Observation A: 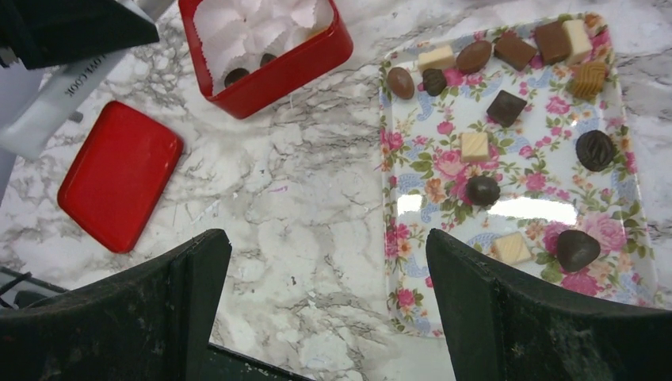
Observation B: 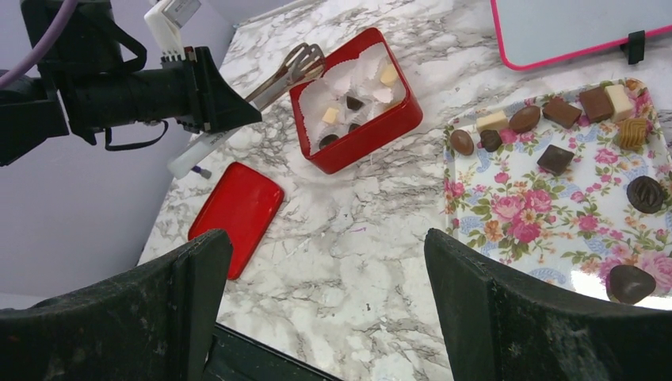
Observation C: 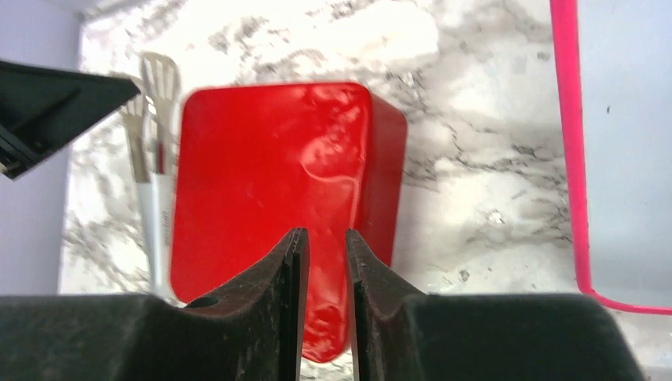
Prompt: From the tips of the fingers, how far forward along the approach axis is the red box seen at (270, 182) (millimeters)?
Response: 83

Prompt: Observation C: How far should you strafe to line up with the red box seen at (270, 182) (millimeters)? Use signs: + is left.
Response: 43

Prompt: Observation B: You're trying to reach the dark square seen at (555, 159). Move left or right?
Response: right

